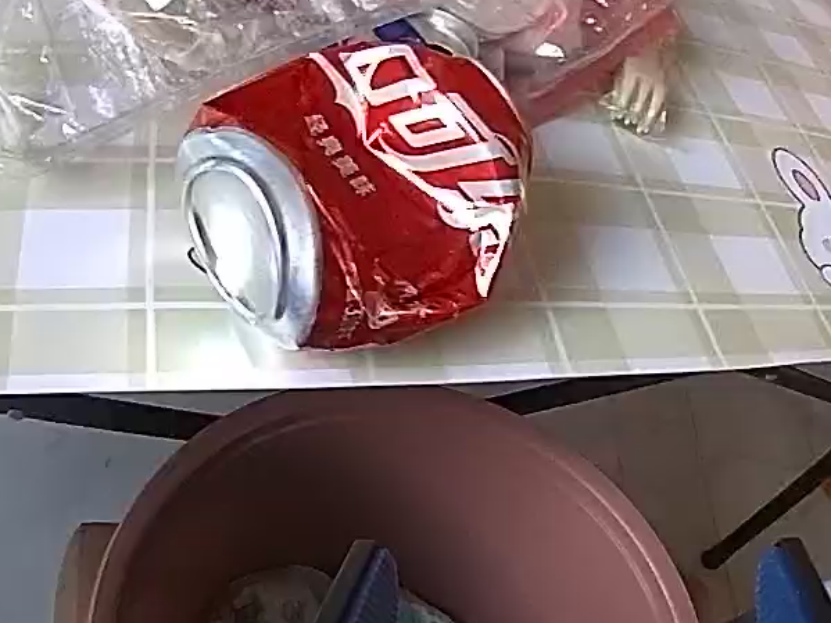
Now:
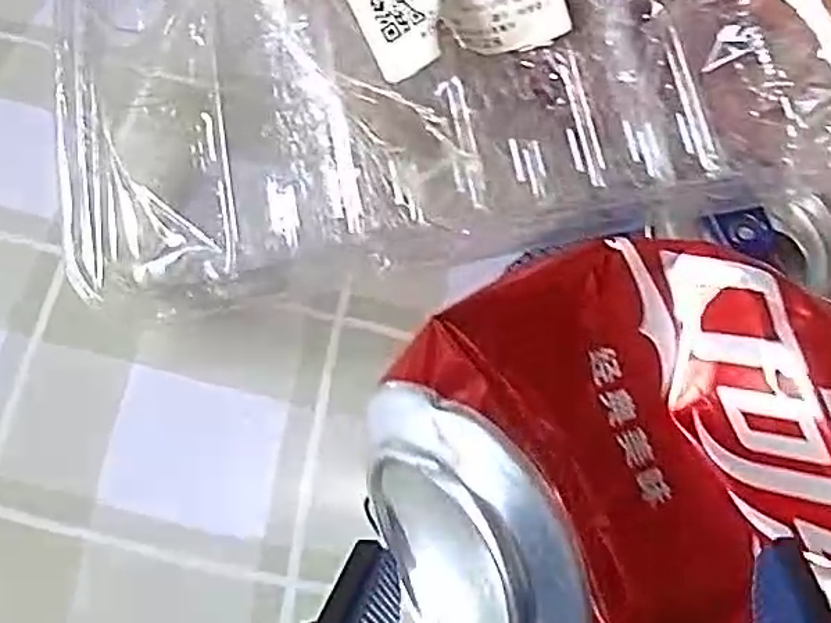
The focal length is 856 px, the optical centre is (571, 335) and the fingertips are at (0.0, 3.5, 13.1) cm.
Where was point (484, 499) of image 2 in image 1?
[242, 169]
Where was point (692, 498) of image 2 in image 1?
[388, 187]
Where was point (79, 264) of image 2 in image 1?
out of view
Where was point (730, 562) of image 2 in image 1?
[419, 220]
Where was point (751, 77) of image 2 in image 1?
out of view
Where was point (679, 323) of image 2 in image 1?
[357, 89]
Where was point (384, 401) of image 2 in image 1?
[181, 149]
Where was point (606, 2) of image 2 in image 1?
out of view
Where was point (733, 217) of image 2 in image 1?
[384, 26]
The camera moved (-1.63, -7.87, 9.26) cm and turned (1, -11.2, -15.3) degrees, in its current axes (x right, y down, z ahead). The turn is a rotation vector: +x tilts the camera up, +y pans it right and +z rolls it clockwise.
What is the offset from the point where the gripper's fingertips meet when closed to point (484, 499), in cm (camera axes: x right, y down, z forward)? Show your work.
Match in image 1: (242, 169)
Lens distortion: too large to triangulate
Depth ≈ 12.5 cm
Right of the camera = (x - centre x) × depth / focal length = (484 - 571) × 12.5 / 856 = -1.3 cm
Down from the camera = (y - centre y) × depth / focal length = (499 - 335) × 12.5 / 856 = 2.4 cm
From the fingertips = (right, down, depth) - fingertips = (-1.3, 2.4, 12.5) - (0.0, 3.5, 13.1) = (-1.3, -1.1, -0.6) cm
Between the fingers? maybe
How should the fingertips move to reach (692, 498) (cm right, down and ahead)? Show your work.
Match in image 1: (388, 187)
Lens distortion: small
Corrected for the turn = (388, 187) rotated by (-1, 11.2, 15.3) degrees = (599, 185)
Parallax in y = 185 - 498 = -313 px
Pixels from centre = 185 - 335 = -150 px
Depth = (focal length × move down - pixels from centre × move ahead) / parallax = (856 × (-7.87) - (-150) × 9.26) / (-313) = (-6736.72 - (-1389)) / (-313) = -5347.72 / (-313) = 17.1 cm
Right of the camera = (x - centre x) × depth / focal length = (692 - 571) × 17.1 / 856 = 2.4 cm
Down from the camera = (y - centre y) × depth / focal length = (498 - 335) × 17.1 / 856 = 3.3 cm
From the fingertips = (right, down, depth) - fingertips = (2.4, 3.3, 17.1) - (0.0, 3.5, 13.1) = (2.4, -0.2, 4.0) cm
Between the fingers? no
